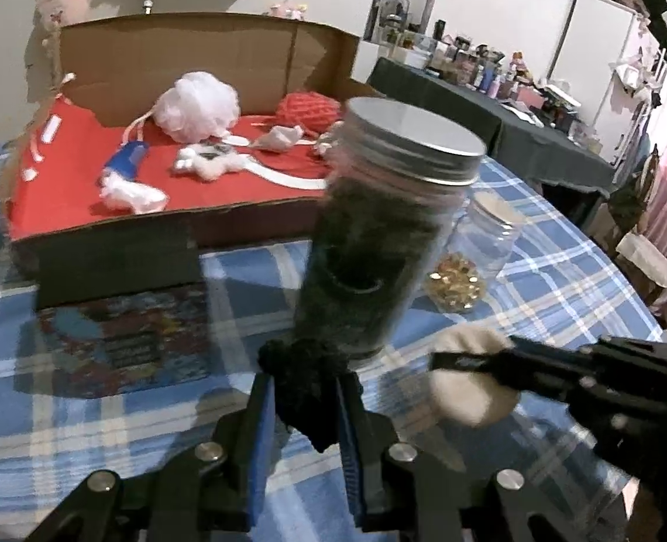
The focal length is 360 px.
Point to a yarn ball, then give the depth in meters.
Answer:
(309, 111), 0.390 meters

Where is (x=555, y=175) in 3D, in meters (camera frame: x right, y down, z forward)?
(0.866, -0.378, 1.167)

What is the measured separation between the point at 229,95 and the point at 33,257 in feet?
0.862

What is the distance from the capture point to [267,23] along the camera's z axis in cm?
35.0

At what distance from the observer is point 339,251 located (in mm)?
146

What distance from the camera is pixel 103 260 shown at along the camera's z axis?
115mm

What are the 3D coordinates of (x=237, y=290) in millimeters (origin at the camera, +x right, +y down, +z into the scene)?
(-57, 11, 206)

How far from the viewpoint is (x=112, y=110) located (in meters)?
0.328

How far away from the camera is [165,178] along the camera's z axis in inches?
10.85

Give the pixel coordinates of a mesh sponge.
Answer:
(200, 108)

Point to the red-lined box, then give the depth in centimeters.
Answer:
[209, 222], 20.3 centimeters

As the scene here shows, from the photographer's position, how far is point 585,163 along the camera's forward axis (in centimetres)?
122.3

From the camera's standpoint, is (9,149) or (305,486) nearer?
(305,486)

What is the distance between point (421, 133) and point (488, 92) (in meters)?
1.602

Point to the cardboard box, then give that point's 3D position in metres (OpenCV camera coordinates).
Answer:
[198, 41], at (-0.147, -0.266, 0.328)

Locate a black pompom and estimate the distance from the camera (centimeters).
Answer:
(303,386), 11.5 centimeters

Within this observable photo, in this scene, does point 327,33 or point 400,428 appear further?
point 327,33

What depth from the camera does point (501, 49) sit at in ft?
4.753

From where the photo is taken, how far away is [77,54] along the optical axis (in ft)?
0.854

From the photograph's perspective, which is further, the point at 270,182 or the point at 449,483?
the point at 270,182

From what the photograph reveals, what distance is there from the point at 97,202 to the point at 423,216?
24.3 cm

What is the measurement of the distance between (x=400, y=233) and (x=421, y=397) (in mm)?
99
